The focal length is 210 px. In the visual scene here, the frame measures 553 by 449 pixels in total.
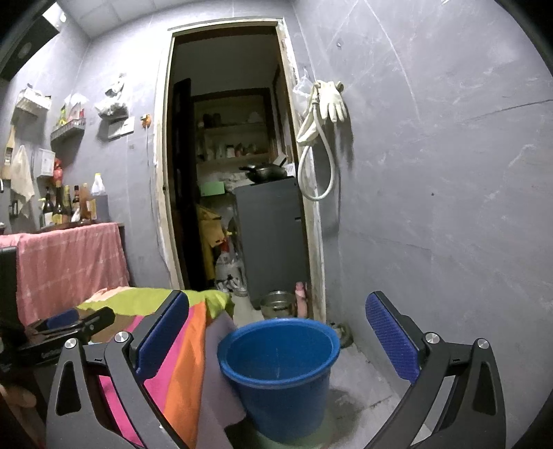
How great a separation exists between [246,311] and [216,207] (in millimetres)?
1115

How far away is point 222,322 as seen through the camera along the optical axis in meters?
0.474

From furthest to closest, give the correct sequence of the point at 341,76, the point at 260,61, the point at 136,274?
the point at 260,61, the point at 136,274, the point at 341,76

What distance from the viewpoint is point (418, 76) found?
32.9 centimetres

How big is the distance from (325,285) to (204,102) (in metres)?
2.277

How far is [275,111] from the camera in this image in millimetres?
2043

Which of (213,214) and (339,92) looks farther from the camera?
(213,214)

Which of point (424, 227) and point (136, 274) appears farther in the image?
point (136, 274)

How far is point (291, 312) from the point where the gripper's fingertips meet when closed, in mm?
1181

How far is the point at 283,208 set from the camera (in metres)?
1.372

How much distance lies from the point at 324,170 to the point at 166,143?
0.808 meters

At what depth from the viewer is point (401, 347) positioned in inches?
2.70

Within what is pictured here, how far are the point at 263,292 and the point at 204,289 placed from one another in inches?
23.43

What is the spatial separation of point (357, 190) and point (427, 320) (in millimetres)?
544

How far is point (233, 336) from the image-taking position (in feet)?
1.568

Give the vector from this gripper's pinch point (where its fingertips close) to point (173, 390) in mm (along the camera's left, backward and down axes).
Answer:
(142, -80, 187)

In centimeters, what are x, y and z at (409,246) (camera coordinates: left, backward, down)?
(-38.8, -52.3, 4.5)

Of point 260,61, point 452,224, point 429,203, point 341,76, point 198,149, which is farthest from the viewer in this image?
point 198,149

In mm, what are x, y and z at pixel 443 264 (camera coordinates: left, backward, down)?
(-409, -389, 83)

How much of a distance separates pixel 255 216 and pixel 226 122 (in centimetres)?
141.0

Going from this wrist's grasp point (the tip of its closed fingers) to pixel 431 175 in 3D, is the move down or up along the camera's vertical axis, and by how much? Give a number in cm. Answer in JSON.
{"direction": "up", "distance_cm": 17.0}

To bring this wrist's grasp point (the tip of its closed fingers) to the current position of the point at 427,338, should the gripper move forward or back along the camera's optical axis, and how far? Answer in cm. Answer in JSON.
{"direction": "back", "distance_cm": 6.7}

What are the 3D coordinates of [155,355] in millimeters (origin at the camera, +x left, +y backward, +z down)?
(51, -69, 54)

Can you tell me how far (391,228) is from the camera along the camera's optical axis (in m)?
0.603

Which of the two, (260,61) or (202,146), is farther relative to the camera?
(202,146)

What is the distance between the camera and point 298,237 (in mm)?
1403

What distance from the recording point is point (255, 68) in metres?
1.665
